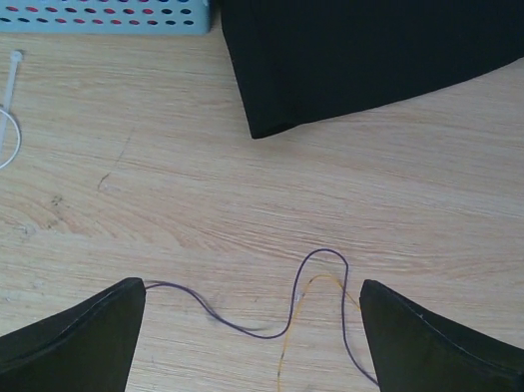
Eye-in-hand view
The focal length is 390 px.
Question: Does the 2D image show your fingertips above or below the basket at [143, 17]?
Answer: In the 2D image, the fingertips are below the basket at [143, 17].

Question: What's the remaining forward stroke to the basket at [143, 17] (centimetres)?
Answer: About 25.4 centimetres, forward only.

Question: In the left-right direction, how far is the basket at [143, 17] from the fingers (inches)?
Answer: 3.6 inches to the left, more or less.

